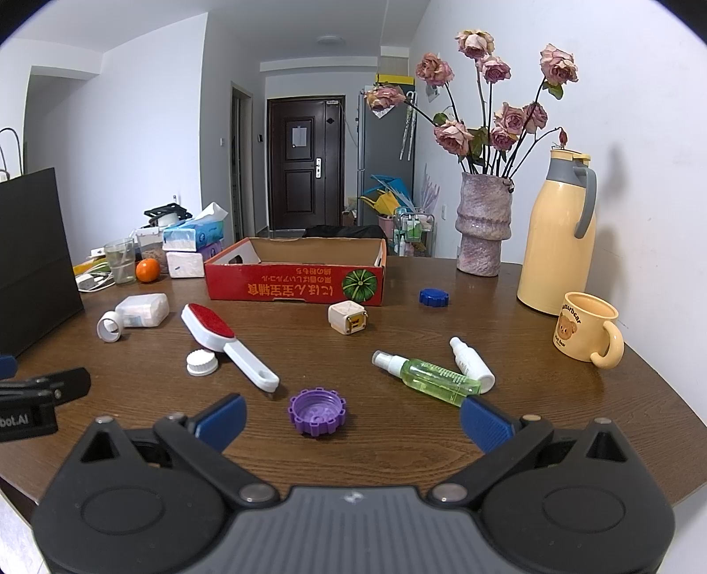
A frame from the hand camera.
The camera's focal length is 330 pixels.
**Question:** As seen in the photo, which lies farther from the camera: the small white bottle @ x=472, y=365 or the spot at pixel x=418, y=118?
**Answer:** The spot at pixel x=418, y=118, by depth.

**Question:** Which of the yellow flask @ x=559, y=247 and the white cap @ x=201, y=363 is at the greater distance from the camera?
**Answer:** The yellow flask is farther.

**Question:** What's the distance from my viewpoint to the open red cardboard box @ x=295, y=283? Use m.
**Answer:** The open red cardboard box @ x=295, y=283 sits about 0.561 metres away.

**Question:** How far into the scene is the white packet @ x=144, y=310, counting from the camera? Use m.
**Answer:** 0.469 metres.

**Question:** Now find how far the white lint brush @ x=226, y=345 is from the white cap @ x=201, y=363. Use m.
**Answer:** It's about 0.041 metres.

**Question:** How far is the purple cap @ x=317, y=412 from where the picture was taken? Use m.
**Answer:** Roughly 0.322 metres.

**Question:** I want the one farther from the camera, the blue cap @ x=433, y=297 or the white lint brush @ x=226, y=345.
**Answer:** I think the blue cap.

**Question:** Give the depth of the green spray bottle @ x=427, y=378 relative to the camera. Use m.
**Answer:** I'd say 0.347 metres.

